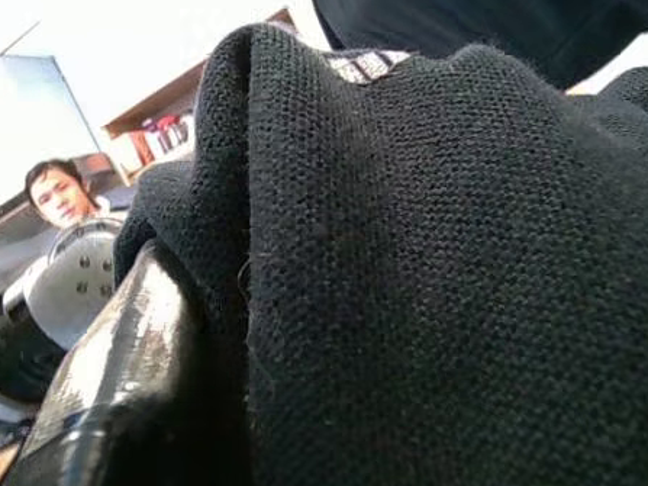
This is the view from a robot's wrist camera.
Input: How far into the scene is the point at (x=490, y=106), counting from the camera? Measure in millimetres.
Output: roughly 66 millimetres
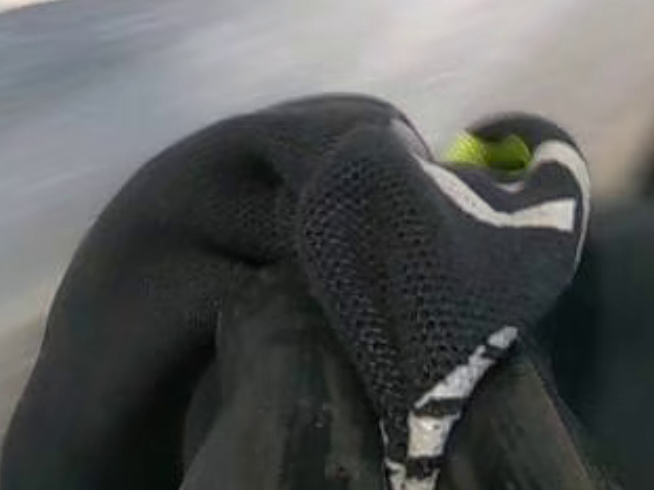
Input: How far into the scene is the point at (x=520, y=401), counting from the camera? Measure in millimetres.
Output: roughly 67 millimetres
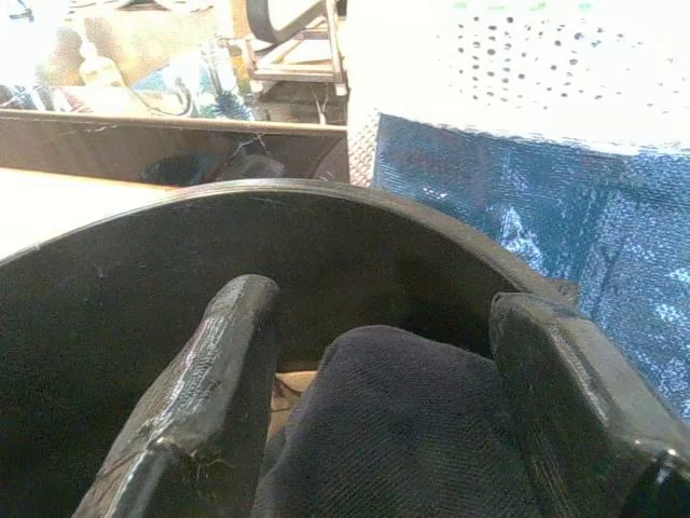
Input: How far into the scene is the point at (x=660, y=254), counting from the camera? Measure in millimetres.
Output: roughly 256 millimetres
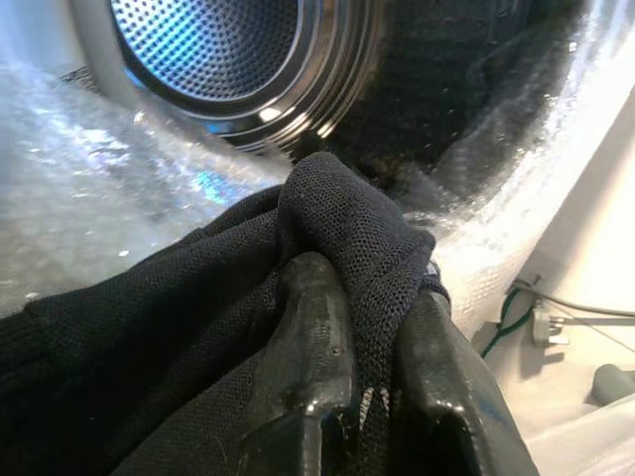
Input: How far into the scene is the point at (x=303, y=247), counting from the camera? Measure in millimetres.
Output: roughly 94 millimetres
